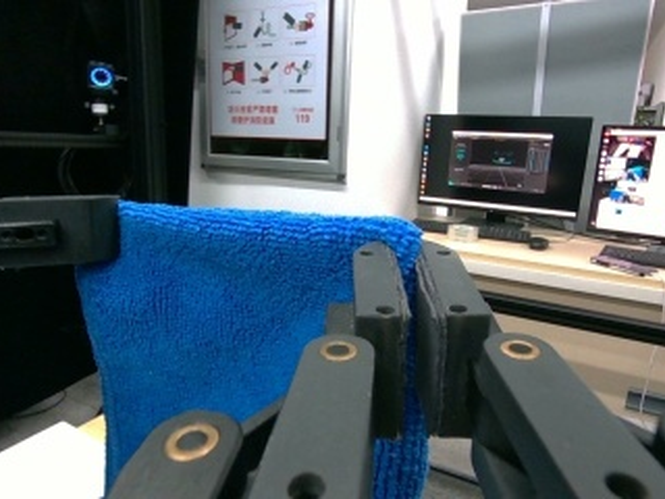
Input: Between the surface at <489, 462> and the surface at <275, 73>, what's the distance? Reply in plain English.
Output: The real-world distance between the surface at <489, 462> and the surface at <275, 73> is approximately 164.4 centimetres.
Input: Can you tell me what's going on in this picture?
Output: Dark gripper fingers are holding up a blue cloth in a room with a desk, computer screens and a framed poster on the wall.
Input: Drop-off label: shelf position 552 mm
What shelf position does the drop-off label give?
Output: 552 mm
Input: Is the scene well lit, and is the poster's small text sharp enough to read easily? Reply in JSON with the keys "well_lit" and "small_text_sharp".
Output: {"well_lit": true, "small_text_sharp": false}
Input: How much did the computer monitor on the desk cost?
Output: I can't tell the monitor's price from a photo.
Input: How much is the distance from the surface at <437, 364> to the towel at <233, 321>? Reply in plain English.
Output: As the crow flies, the surface at <437, 364> to the towel at <233, 321> is 9.0 centimetres.
